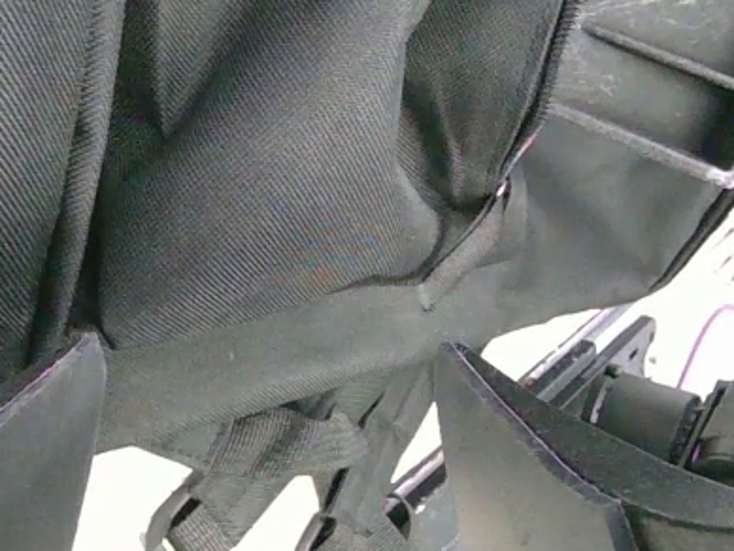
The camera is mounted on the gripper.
[request] Depth ordering question: the buckled straps near 314,542 in front of the spot at 289,317 relative to the camera?
[reply] no
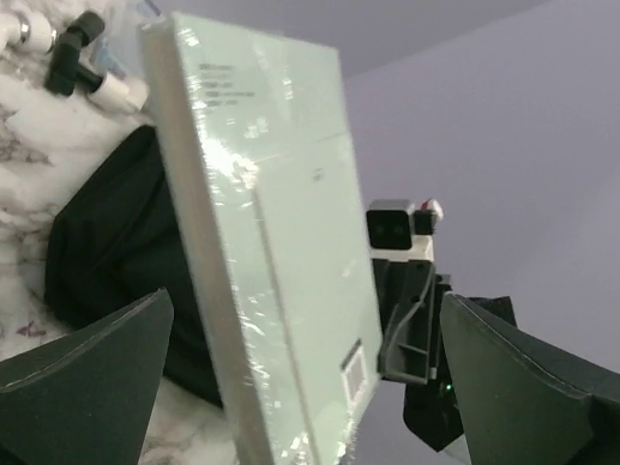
[request] Depth ordering question: the spot at 360,152 in front of the book near 276,263 relative to the camera?
[reply] no
